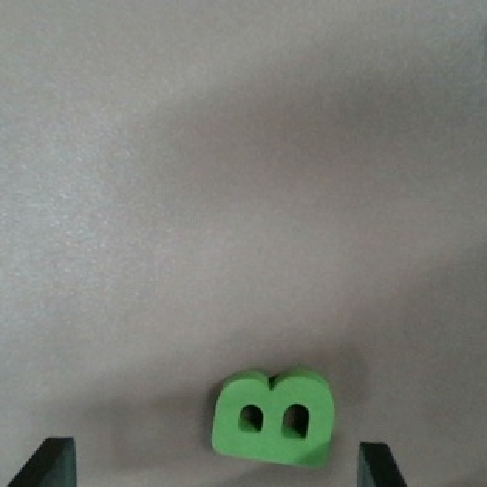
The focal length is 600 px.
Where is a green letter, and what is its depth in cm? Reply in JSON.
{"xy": [251, 429], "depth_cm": 16.1}
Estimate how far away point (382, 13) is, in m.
0.148
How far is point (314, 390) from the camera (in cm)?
15.6
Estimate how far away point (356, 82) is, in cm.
15.1
